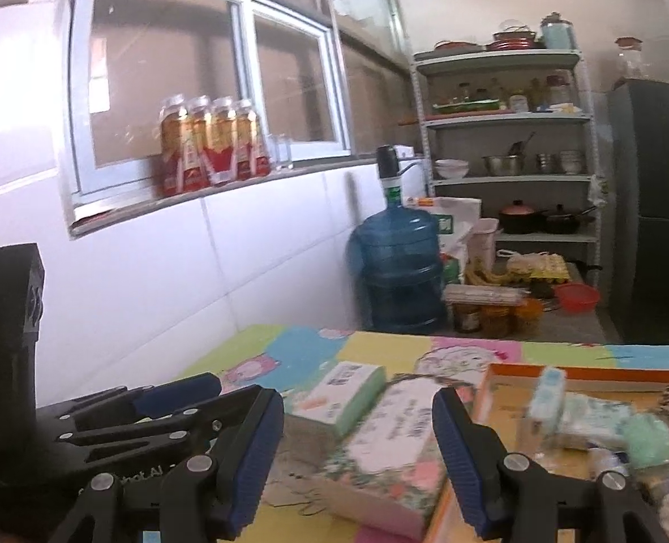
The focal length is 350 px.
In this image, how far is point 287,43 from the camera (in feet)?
3.282

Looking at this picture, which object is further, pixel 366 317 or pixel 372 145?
pixel 372 145

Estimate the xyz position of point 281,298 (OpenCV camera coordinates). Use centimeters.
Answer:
(-12.3, 6.1, 79.8)

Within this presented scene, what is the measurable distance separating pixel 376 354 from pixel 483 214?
1.914m

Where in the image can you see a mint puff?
[651, 440]

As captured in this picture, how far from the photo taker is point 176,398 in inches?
7.45

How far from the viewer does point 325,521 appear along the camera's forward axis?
8.88 inches

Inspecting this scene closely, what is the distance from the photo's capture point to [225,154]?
63.9 centimetres

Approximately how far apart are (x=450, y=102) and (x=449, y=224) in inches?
44.26

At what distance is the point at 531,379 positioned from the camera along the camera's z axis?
312mm

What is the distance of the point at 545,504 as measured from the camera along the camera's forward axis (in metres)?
0.052

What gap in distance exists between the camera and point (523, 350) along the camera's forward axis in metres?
0.398

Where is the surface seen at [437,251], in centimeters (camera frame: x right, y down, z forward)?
(32.4, -6.4, 106.1)

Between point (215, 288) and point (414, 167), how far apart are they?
4.774ft

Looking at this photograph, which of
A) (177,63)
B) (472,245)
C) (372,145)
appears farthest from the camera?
(372,145)

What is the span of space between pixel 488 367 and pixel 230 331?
0.490 metres

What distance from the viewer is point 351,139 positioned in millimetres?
1295

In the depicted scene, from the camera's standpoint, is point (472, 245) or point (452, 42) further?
point (452, 42)
